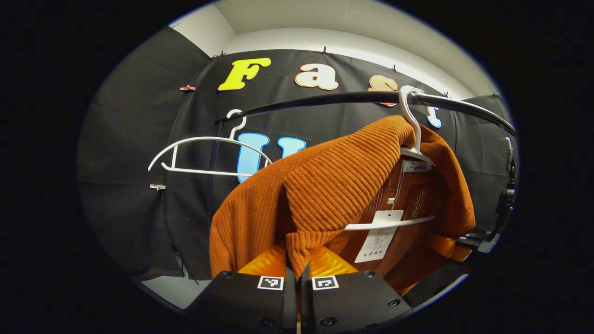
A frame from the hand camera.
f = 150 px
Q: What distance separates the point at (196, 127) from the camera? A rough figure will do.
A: 27 in
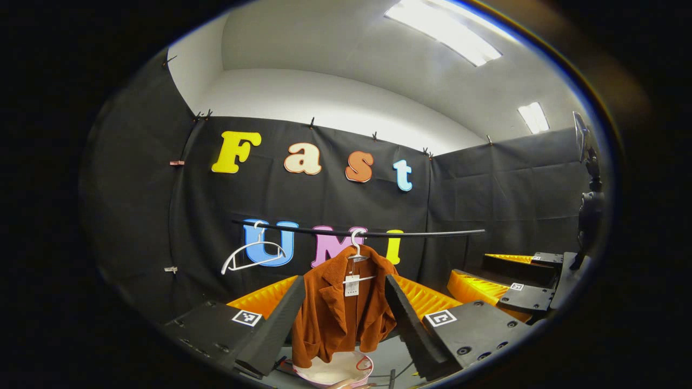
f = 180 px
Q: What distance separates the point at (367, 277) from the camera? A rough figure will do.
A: 21 in
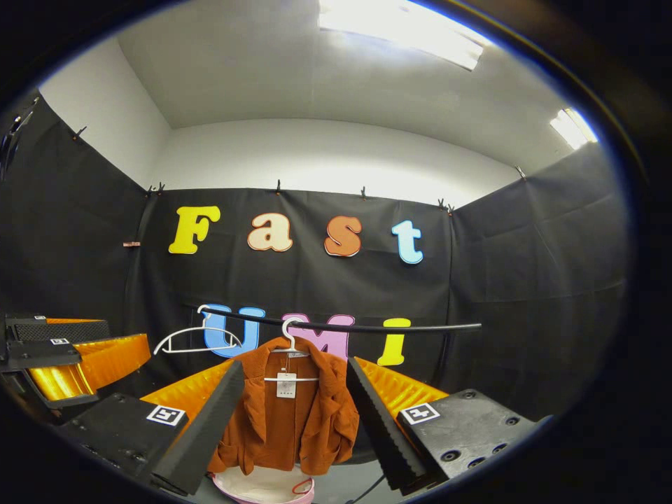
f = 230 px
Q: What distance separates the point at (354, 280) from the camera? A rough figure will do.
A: 43 in
